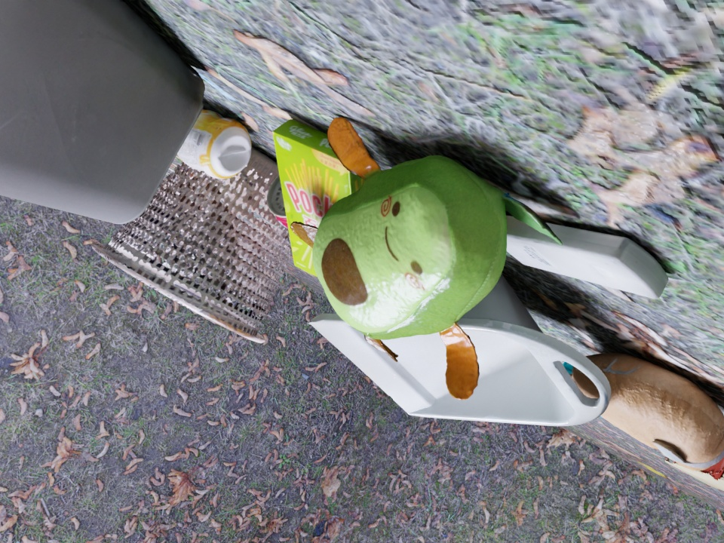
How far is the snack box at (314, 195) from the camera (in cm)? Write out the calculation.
Edges: (290, 120), (314, 275)
Actual size ≈ 14.1 cm
Size in pixels = √((314 − 290)² + (275 − 120)²) = 157 px
Focal length ≈ 690 px
Distance from the camera = focal length × actual size / size in pixels = 690 × 14.1 / 157 = 62.0 cm
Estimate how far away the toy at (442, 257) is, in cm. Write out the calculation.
Edges: (344, 118), (559, 243)
Actual size ≈ 18.5 cm
Size in pixels = √((559 − 344)² + (243 − 118)²) = 249 px
Distance from the camera = focal length × actual size / size in pixels = 690 × 18.5 / 249 = 51.3 cm
